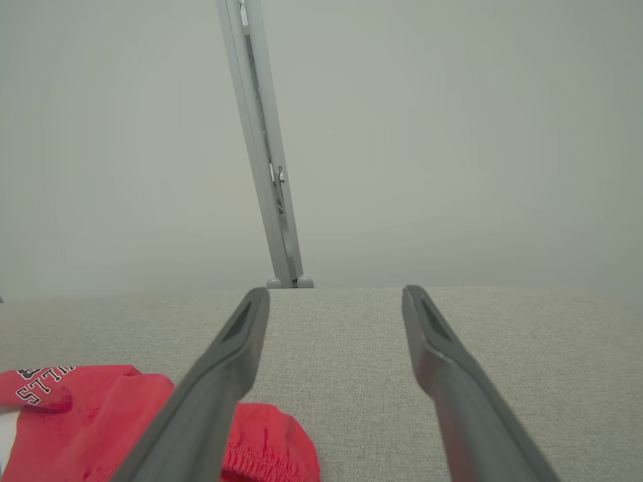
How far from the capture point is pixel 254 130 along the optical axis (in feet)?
2.249

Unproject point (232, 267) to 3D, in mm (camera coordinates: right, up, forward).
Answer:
(-220, -67, 818)

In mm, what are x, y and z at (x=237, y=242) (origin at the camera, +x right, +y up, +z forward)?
(-198, -4, 788)

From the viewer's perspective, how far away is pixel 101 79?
69.9cm

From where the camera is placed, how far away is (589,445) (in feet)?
0.696

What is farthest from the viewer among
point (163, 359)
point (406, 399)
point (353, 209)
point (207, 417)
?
point (353, 209)

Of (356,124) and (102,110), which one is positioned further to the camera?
(102,110)

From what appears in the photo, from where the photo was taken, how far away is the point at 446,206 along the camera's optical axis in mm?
669

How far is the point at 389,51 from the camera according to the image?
0.592 meters

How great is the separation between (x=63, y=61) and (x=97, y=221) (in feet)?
1.146

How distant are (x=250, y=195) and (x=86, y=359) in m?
0.449

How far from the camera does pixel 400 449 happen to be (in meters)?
0.228

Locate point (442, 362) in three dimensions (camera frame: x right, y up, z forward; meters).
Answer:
(0.029, -0.029, 0.076)

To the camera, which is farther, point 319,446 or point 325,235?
point 325,235

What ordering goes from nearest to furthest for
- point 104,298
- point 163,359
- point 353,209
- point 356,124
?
point 163,359, point 104,298, point 356,124, point 353,209

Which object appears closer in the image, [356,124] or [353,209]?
[356,124]

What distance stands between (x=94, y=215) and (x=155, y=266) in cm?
18.8

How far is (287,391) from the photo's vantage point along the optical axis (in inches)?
11.43

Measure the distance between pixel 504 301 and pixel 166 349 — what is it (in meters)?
0.409

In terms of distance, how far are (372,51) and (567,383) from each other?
1.882 ft

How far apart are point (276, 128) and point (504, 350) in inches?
22.11

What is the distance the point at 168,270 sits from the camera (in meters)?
0.856

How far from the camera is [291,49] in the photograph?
24.41 inches
